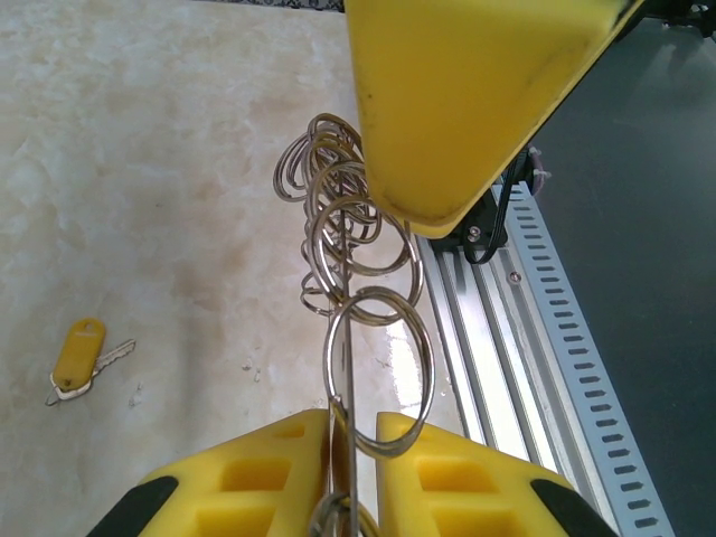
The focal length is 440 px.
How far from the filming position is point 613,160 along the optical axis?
0.477 m

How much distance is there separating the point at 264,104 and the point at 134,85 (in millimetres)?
121

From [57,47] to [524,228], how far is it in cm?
47.6

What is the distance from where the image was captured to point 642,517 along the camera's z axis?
0.975 ft

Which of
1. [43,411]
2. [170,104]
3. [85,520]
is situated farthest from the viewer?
[170,104]

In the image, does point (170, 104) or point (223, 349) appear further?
point (170, 104)

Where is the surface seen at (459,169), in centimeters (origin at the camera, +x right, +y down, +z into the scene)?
(1.6, -1.5, 6.5)

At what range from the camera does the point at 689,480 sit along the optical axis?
0.317 meters

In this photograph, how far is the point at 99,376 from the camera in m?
0.283

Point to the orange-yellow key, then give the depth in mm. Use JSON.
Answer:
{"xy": [78, 356], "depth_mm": 281}

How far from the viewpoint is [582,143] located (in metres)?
0.482

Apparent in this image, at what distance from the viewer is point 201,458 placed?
71 mm

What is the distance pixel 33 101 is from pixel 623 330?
549 mm

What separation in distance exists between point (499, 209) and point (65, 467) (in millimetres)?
340

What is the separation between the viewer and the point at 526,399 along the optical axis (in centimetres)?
32.5

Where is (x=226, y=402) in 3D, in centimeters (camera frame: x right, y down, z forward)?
(-8.1, 8.5, 28.9)

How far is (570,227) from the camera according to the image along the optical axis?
1.369 ft
